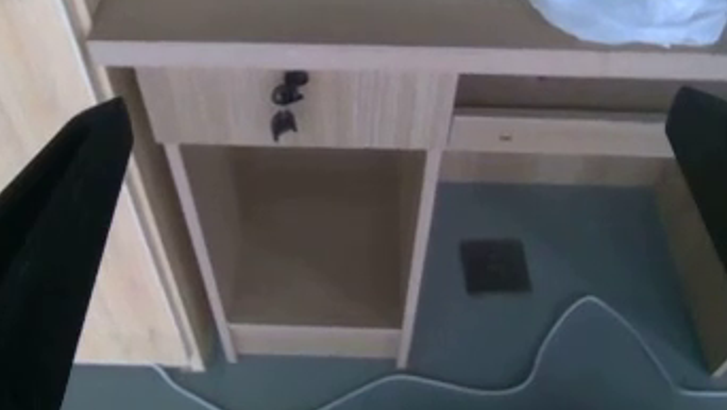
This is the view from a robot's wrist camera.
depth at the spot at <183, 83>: 62.3 centimeters
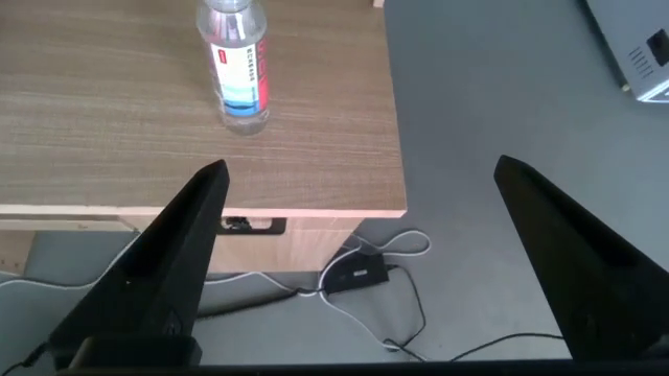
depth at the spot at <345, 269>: 107.6 centimeters
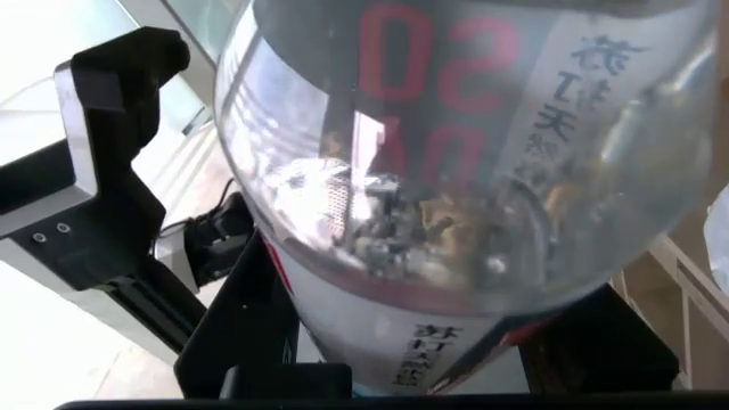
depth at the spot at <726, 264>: 45.5 centimeters
